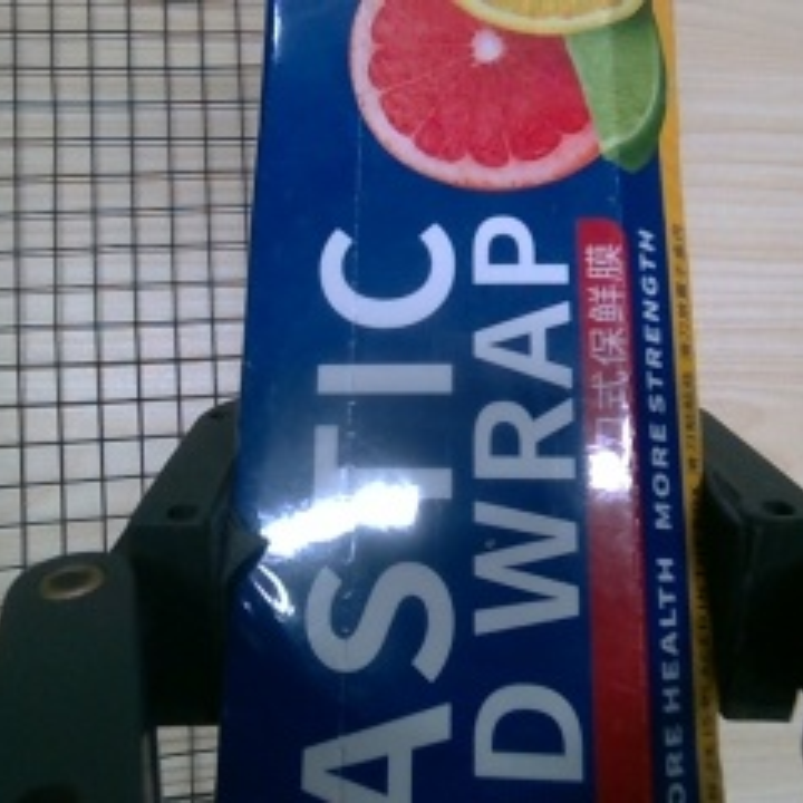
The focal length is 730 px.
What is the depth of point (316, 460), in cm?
7.5
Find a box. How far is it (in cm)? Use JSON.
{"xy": [463, 650], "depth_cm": 7.0}
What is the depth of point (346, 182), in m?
0.080
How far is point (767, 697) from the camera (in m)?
0.075
